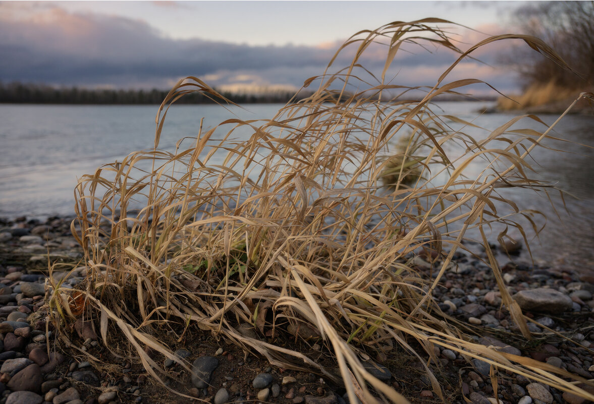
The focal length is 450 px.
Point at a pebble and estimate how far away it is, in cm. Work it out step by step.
Position in the image: (543, 300)
Opposite edges: (512, 297), (573, 303)
Size in the image = √((573 - 512)² + (303 - 297)²) = 61 px
True size ≈ 13.0 cm
Distance from the camera = focal length · true size / size in the image = 450 · 13.0 / 61 = 95.9 cm
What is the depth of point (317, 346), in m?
0.81
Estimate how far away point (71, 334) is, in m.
0.83
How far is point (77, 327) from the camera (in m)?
0.83
